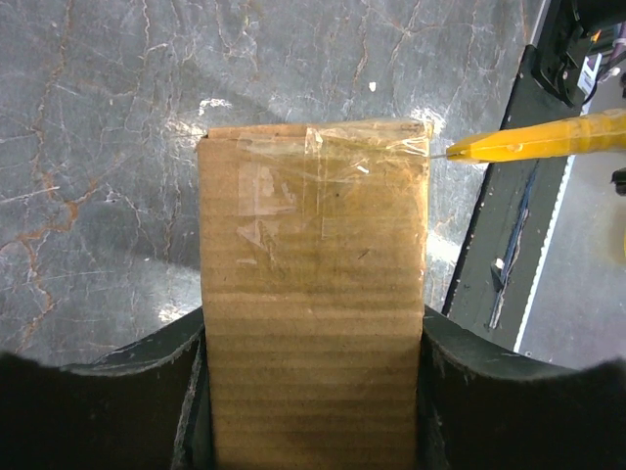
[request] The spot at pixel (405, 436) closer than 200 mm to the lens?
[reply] Yes
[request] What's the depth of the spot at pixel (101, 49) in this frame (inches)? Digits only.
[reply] 7.8
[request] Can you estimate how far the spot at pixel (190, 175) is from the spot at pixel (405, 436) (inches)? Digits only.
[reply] 7.4
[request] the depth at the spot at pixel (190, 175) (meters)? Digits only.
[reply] 0.227
